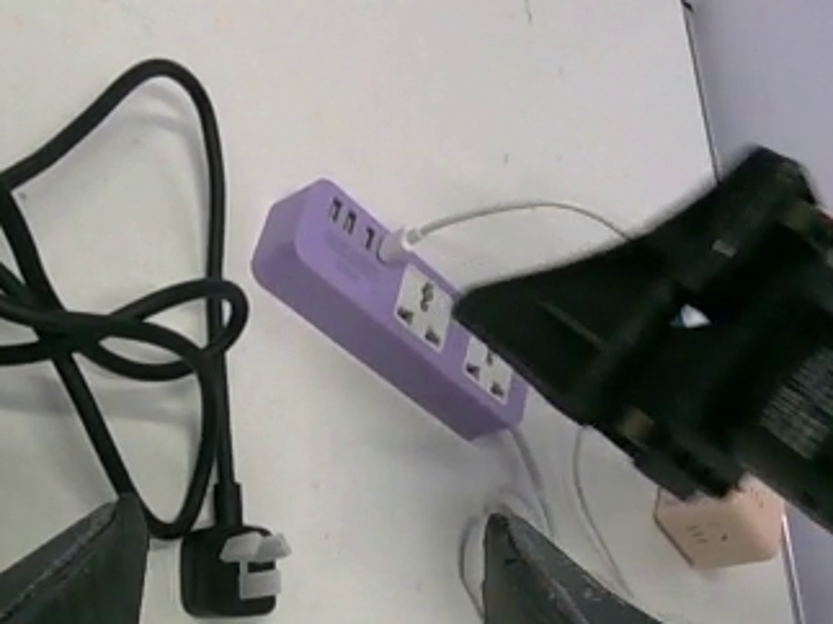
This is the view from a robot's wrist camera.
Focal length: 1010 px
Q: If a gradient fades the image to black at its bottom edge, which of the plug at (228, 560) or the purple power strip would be dimmed more?
A: The plug.
Q: Drag the plug horizontally toward the nearest side edge of the frame. Which of its sides is at the front, right or left?
A: Left.
Q: Dragging a cursor across the photo from the left edge to the right edge, which would it pass first, the purple power strip or the plug?
A: The plug.
